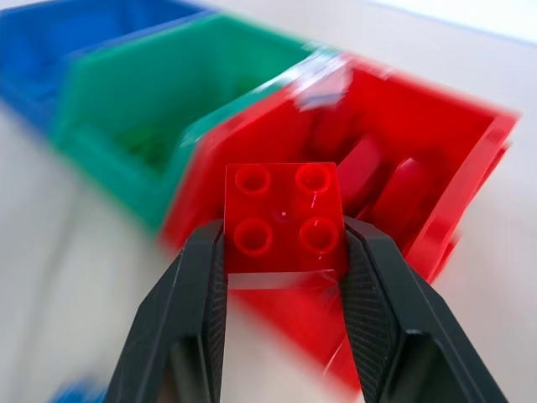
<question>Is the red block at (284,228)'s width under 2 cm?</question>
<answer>No.</answer>
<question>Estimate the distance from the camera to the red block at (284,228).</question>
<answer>Roughly 8.8 cm.</answer>
